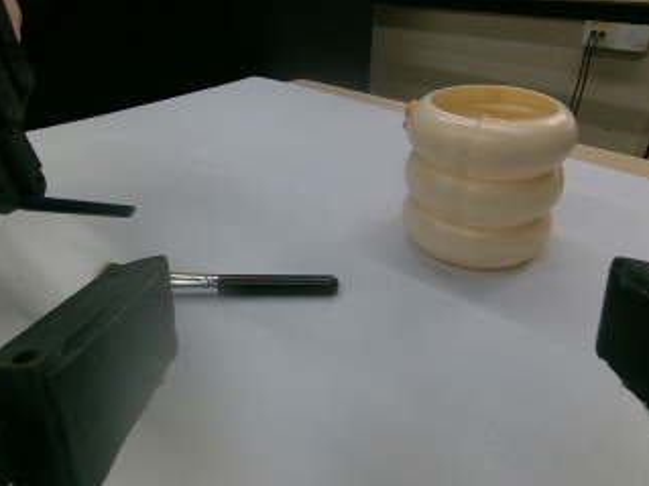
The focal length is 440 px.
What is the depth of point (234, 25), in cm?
104.9
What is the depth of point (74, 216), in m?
0.362
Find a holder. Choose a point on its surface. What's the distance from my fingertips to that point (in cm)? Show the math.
Where the fingertips would meet: pixel (380, 266), depth ≈ 11.2 cm
Holder: pixel (489, 171), depth ≈ 24.8 cm
Ahead = object depth - fingertip depth = 24.8 - 11.2 = 13.6 cm
Right of the fingertips ≈ 7.2 cm
Down from the fingertips ≈ -4.5 cm
Distance = √(ahead² + right² + down²) = √(13.6² + 7.2² + (-4.5)²) = 16.0 cm
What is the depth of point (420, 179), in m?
0.282
